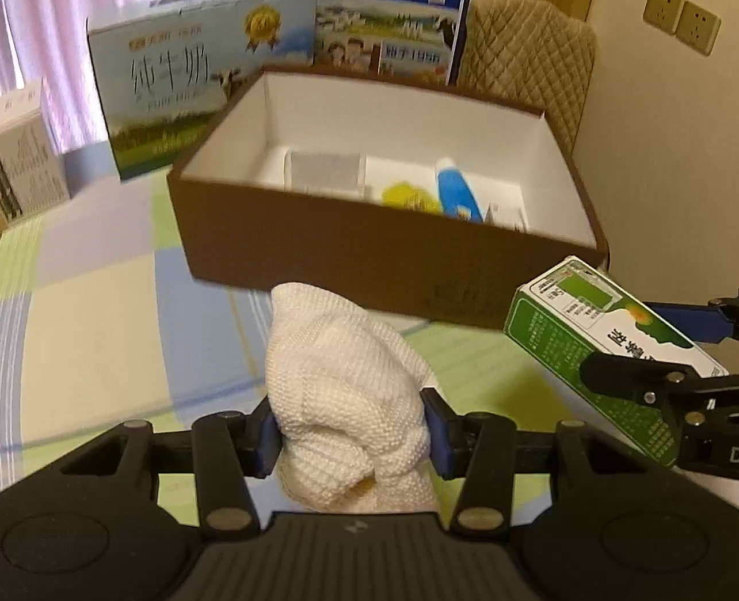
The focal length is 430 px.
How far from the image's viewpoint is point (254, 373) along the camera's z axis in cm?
32.7

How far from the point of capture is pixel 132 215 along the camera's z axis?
0.425 m

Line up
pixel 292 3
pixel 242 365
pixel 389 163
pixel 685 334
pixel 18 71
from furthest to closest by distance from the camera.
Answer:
pixel 18 71 → pixel 389 163 → pixel 292 3 → pixel 242 365 → pixel 685 334

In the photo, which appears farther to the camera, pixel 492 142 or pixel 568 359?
pixel 492 142

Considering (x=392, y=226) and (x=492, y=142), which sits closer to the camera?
(x=392, y=226)

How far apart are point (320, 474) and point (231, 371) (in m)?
0.225

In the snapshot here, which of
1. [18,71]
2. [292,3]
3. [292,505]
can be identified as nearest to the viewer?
[292,505]

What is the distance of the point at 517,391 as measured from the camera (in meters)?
0.340

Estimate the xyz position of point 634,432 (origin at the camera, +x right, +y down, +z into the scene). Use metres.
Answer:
(0.121, 0.061, 0.162)

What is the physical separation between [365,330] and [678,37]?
0.900m

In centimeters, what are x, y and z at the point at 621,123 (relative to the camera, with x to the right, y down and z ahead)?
(56.6, -38.9, 77.7)

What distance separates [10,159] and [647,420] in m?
0.595

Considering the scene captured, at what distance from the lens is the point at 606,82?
76.4 cm

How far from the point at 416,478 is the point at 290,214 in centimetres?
22.3

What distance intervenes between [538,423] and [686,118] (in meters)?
0.740

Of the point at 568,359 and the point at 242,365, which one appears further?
the point at 242,365

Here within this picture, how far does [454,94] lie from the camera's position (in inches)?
17.53

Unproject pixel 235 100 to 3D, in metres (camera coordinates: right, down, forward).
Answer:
(-0.137, -0.205, 0.391)

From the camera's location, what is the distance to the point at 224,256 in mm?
344

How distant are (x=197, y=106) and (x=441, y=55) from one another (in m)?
0.331

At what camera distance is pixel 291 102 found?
47.6 cm

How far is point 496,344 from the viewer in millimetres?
370

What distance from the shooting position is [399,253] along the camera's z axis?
1.041 ft
